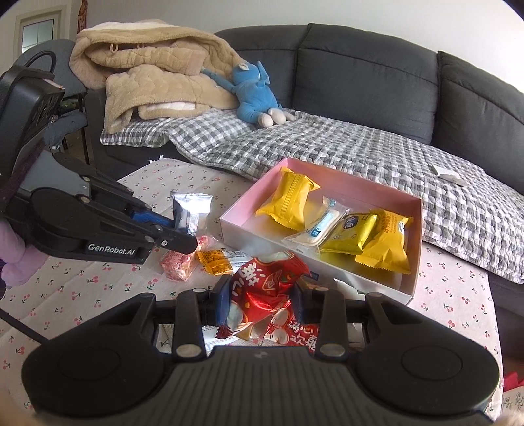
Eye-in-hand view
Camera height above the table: 23 cm
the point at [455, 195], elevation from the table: 7 cm
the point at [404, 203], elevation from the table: 5 cm
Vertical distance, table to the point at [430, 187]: 7 cm
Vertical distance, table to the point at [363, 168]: 6 cm
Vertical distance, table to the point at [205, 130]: 6 cm
